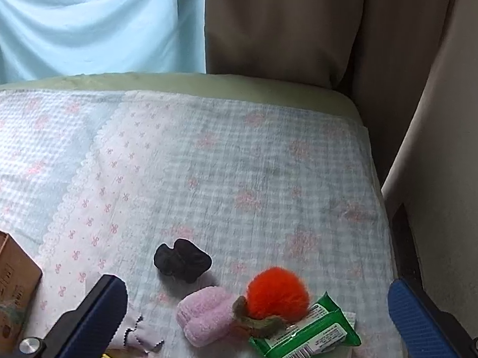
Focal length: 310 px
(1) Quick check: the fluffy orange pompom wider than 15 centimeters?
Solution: no
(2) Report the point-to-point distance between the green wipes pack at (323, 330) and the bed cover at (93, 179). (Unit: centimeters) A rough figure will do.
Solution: 44 centimeters
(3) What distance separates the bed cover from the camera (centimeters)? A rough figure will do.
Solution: 49 centimeters
